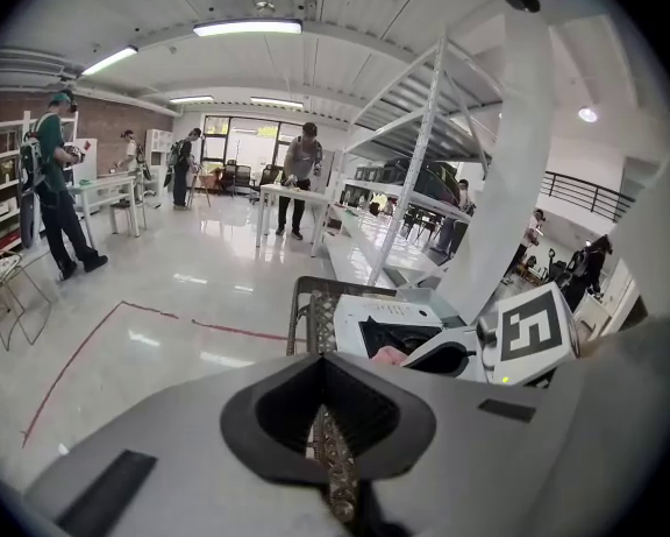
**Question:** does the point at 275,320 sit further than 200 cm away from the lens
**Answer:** no

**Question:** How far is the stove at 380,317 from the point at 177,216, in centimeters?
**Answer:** approximately 357 cm

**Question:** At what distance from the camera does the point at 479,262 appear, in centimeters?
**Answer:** approximately 79 cm

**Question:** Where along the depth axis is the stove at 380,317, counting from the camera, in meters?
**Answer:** approximately 0.37 m

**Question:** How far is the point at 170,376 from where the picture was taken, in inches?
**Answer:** approximately 24 in

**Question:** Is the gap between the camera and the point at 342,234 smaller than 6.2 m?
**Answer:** yes

